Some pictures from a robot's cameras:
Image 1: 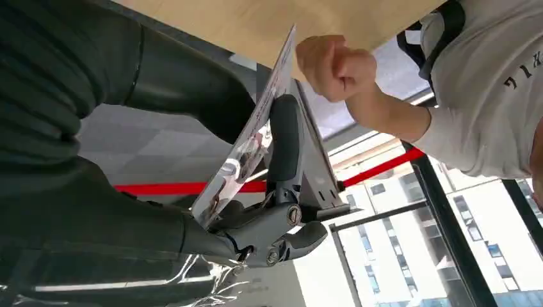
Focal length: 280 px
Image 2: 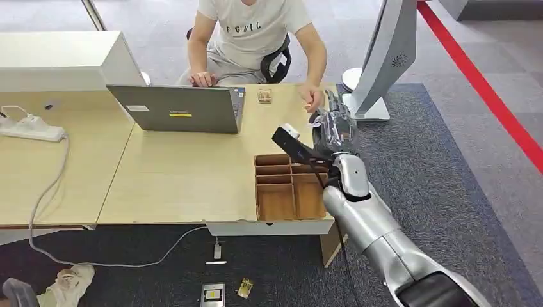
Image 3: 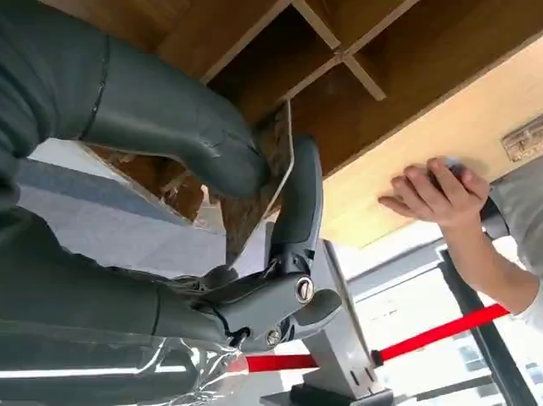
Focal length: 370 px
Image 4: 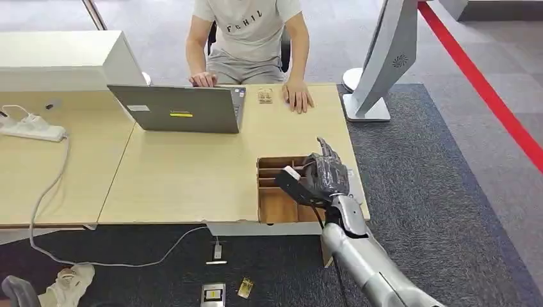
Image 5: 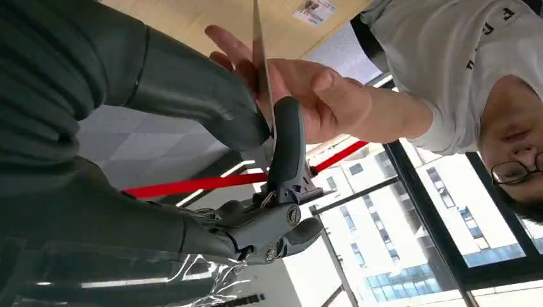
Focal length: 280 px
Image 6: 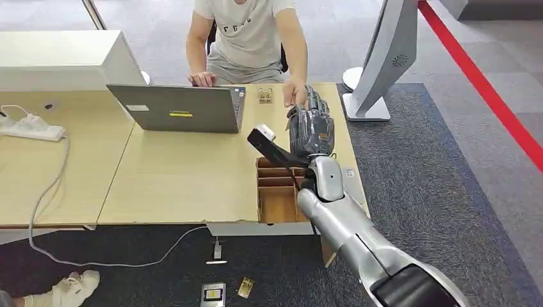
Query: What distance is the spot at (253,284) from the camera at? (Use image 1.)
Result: 11.1 feet
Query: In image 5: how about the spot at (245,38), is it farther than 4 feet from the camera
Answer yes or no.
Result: no
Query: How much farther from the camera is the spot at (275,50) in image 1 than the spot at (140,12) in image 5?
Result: 0.4 feet
